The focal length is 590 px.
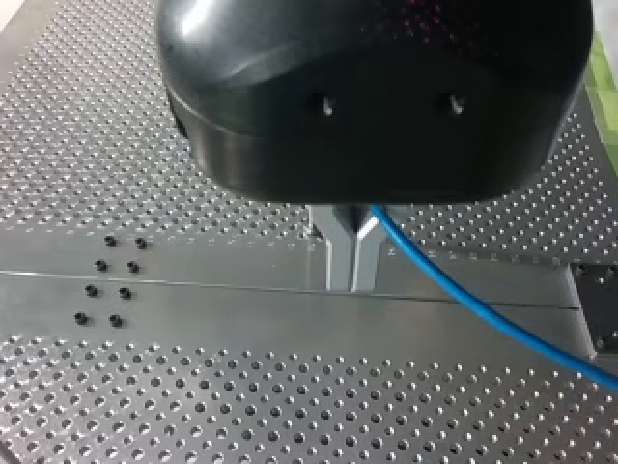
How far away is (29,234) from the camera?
1.905ft

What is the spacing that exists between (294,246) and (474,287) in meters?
0.176

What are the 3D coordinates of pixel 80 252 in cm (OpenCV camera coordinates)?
(-22.1, 2.0, 56.7)

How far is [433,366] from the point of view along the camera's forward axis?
0.498 m

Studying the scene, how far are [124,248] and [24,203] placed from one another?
0.128 m

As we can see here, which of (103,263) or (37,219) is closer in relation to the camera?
(103,263)

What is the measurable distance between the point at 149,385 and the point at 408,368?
21.5 centimetres

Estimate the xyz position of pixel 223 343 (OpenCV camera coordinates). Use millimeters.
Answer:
(-74, 96, 504)

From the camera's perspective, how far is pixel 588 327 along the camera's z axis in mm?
520

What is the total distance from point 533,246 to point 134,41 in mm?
589

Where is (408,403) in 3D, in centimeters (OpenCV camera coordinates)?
(8.1, 13.9, 47.2)

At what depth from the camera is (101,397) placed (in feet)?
1.536

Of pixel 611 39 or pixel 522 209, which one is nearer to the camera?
pixel 522 209

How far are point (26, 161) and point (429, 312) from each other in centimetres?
46.3

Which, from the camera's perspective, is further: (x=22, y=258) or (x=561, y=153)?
(x=561, y=153)

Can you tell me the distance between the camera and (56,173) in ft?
2.104

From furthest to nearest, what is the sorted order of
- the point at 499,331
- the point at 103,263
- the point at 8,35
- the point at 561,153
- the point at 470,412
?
the point at 8,35, the point at 561,153, the point at 103,263, the point at 499,331, the point at 470,412

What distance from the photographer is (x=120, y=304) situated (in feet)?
1.732

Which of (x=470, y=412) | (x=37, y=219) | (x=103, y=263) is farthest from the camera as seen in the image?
(x=37, y=219)

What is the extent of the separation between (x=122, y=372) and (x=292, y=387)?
14.2cm

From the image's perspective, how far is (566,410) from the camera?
473 millimetres

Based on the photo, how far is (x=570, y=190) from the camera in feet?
2.106

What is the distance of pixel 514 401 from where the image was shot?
0.476 m
